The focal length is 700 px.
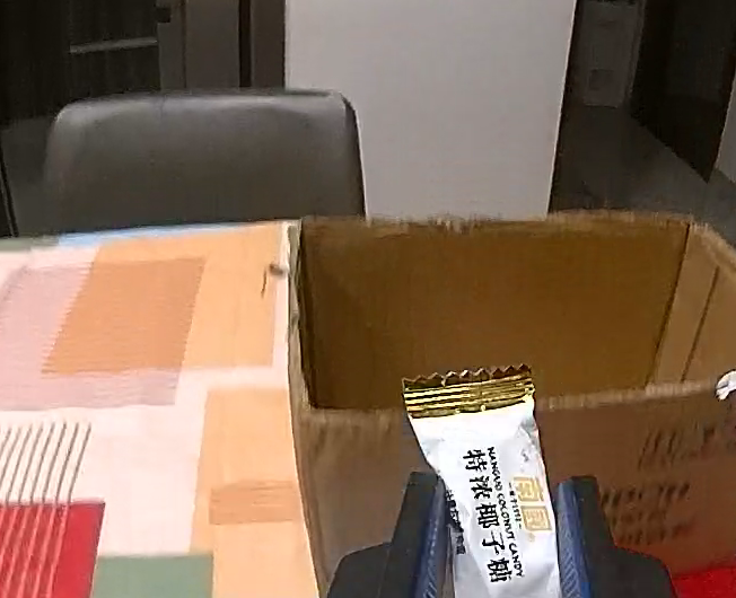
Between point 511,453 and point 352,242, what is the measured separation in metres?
0.249

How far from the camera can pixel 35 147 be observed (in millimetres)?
2923

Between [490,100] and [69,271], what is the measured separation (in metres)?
1.039

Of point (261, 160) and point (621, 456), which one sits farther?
point (261, 160)

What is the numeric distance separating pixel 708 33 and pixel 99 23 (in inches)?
111.35

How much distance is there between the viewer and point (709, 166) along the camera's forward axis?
268.0cm

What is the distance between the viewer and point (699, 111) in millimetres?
2757

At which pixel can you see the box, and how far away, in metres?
(509, 309), 0.393 metres

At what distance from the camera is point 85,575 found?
1.137 feet

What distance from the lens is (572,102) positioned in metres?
3.417

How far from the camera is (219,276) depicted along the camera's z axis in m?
0.609

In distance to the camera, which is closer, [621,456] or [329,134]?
[621,456]

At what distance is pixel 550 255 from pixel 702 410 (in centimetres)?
14.4

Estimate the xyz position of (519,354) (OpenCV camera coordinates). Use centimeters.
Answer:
(9.1, 3.4, 41.2)

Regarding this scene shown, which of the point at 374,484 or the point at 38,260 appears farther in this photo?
the point at 38,260

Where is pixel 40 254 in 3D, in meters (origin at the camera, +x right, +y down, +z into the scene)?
(-0.336, -0.046, 0.651)

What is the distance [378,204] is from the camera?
1.536m

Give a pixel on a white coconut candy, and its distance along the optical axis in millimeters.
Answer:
(493, 513), 115 millimeters

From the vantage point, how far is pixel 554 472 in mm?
263
